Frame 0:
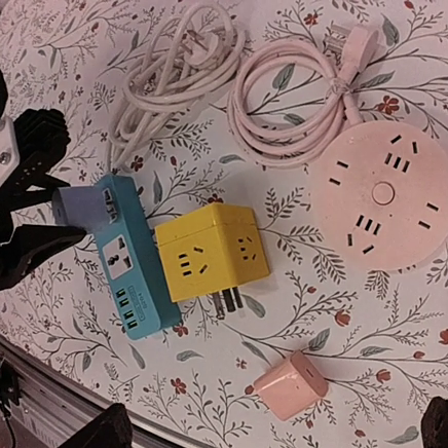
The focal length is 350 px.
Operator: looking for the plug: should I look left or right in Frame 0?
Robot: left
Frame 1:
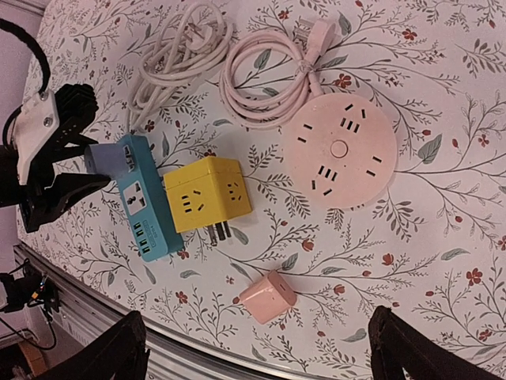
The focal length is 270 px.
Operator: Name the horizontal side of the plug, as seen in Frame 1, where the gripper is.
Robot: right
